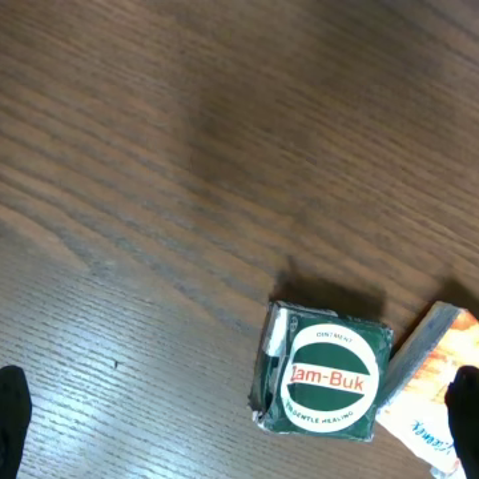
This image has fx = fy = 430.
Operator: What advance is still needed to bring the fingertips level with the green Zam-Buk box @ (325, 350)?
A. 9.8cm
B. 4.7cm
Robot: A
Operator: hmm, the green Zam-Buk box @ (325, 350)... left of my hand or right?
A. right
B. left
Robot: A
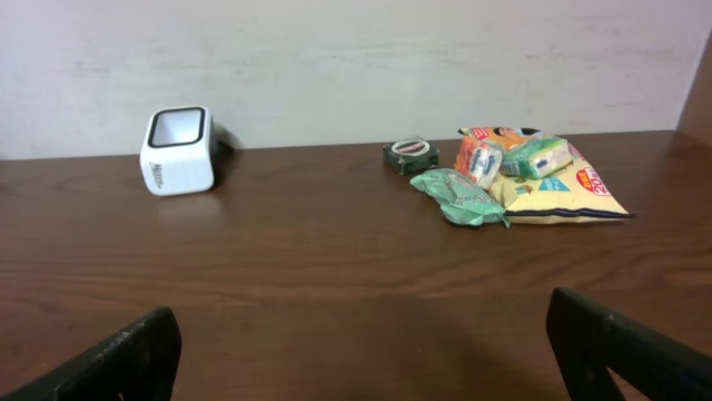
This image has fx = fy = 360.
Operator: What advance is still needed to bring the fingertips level with the colourful snack bag @ (478, 160)?
A. 34.2cm
B. 17.1cm
Robot: A
Operator: hmm, the colourful snack bag @ (478, 160)... left of my hand or right?
A. left
B. right
Robot: B
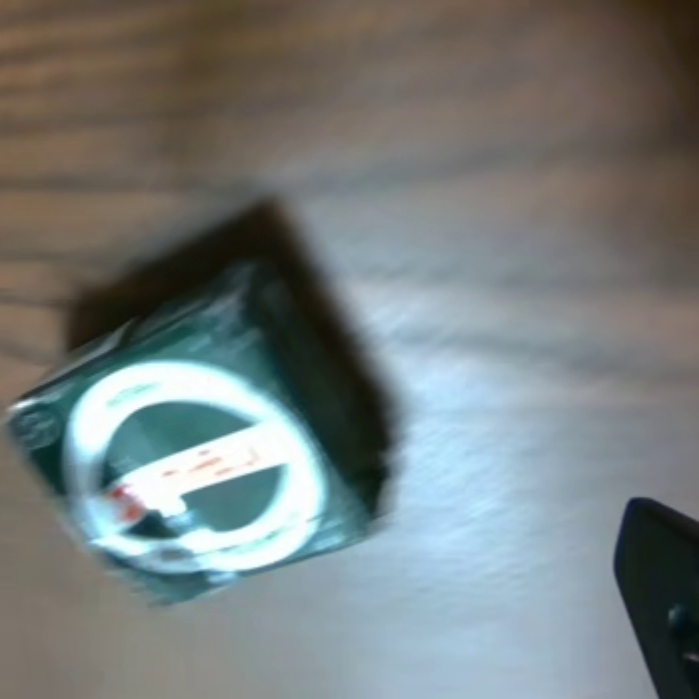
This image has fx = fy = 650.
Operator: What advance is still needed to bring the fingertips level with the green packet @ (200, 446)?
A. 5.7cm
B. 3.8cm
C. 2.5cm
Robot: B
Operator: hmm, the green packet @ (200, 446)... left of my hand or right?
A. right
B. left
Robot: B
